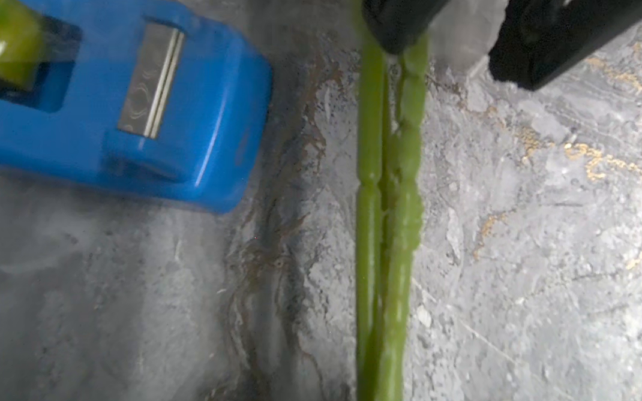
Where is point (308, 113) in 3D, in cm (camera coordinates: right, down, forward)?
(-0.3, -2.6, 12.9)

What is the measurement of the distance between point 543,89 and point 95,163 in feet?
0.41

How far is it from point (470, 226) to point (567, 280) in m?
0.03

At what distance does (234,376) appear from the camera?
0.13 m

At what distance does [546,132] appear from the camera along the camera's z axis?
115 mm

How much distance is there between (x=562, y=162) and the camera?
11.3 centimetres

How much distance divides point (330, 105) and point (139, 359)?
93mm

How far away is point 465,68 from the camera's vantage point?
4.75 inches

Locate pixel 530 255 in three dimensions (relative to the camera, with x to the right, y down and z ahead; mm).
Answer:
(64, 15, 114)

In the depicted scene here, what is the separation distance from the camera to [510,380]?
113 mm

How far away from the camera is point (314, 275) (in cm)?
12.6

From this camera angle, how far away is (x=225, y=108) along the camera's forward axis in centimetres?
10.9

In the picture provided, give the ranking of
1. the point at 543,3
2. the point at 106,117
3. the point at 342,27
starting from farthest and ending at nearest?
the point at 342,27
the point at 106,117
the point at 543,3

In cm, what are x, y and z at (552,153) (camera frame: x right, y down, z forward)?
(7.2, -1.4, 11.4)

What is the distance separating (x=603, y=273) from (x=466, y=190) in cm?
4.8

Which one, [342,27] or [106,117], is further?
[342,27]

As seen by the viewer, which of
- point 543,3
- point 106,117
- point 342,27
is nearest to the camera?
point 543,3

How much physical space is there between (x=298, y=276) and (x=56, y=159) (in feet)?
0.22

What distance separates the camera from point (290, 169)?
0.13 meters

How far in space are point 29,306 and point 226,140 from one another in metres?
0.09

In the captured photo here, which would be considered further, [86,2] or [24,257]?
[24,257]

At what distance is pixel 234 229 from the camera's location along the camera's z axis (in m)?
0.13

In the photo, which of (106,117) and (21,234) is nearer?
(106,117)
